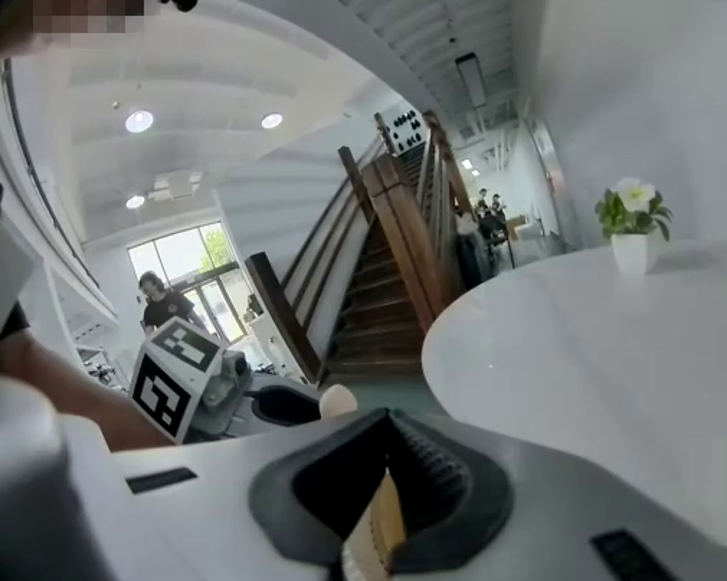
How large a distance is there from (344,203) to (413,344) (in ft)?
7.117

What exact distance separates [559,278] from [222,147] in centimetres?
690.3

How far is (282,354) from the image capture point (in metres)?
2.364

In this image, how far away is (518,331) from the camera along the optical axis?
0.247 meters

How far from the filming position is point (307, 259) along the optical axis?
225.1 cm

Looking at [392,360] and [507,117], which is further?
[507,117]

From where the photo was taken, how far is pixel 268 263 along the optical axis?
1.795 meters

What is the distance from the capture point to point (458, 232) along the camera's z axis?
2112mm

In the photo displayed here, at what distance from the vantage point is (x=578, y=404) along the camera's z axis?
11.4 cm

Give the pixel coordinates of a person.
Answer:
(167, 299)

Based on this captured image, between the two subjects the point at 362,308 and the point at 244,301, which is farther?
the point at 244,301

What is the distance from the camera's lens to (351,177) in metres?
3.102

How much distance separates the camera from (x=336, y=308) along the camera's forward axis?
236.5cm

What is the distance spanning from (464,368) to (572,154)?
2467 millimetres

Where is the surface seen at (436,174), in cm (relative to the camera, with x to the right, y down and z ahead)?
(61.7, -102.8, 170.6)

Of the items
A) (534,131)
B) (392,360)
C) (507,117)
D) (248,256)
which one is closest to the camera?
(392,360)

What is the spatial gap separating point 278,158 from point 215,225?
5846mm

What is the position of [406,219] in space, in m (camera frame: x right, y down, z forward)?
(0.181, -0.310, 0.900)
